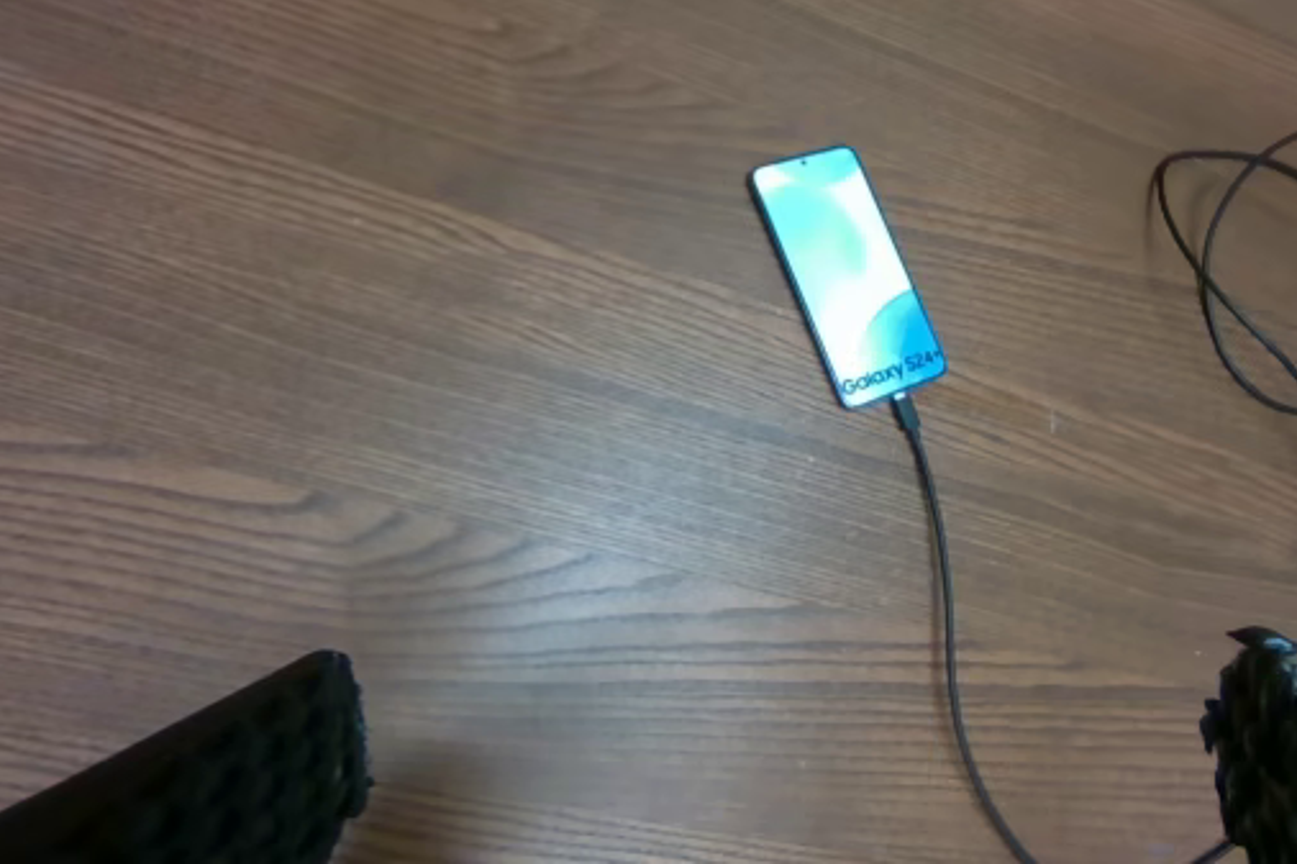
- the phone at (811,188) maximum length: 15.5 centimetres
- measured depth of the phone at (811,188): 50.6 centimetres
